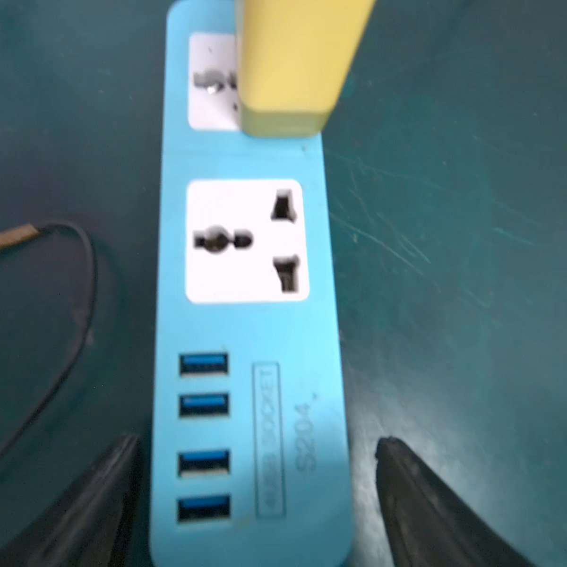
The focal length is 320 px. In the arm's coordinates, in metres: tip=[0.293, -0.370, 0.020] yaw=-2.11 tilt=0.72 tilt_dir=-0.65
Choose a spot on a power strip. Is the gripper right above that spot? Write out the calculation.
Power strip: pixel (250, 450)
Going straight down, the gripper lands at: (261, 457)
Offset right in the image ≈ -0.005 m
Offset up in the image ≈ 0.006 m
Image right, in the arm's axes = (cos(yaw), sin(yaw)) = (cos(-2.11), sin(-2.11)) = (-0.513, -0.858)
Image up, in the arm's axes = (-sin(yaw), cos(yaw)) = (0.858, -0.513)
Move = offset right · image right + offset up · image up = -0.005 · (-0.513, -0.858) + 0.006 · (0.858, -0.513) = (0.008, 0.001) m
New position = tip + move = (0.293, -0.370) + (0.008, 0.001) = (0.301, -0.369) m
Length of the move = √(0.008² + 0.001²) = 0.008 m
Lined up (within 0.02 m)? 0.008 < 0.02, so yes
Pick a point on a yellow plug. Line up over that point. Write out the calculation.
Yellow plug: pixel (297, 38)
Going straight down, the gripper lands at: (261, 457)
Offset right in the image ≈ 0.003 m
Offset up in the image ≈ 0.087 m
Image right, in the arm's axes = (cos(yaw), sin(yaw)) = (cos(-2.11), sin(-2.11)) = (-0.513, -0.858)
Image up, in the arm's axes = (-sin(yaw), cos(yaw)) = (0.858, -0.513)
Move = offset right · image right + offset up · image up = 0.003 · (-0.513, -0.858) + 0.087 · (0.858, -0.513) = (0.073, -0.047) m
New position = tip + move = (0.293, -0.370) + (0.073, -0.047) = (0.366, -0.417) m
Length of the move = √(0.073² + (-0.047)²) = 0.087 m
Lined up to begin with (within 0.02 m)? 0.087 ≥ 0.02, so no
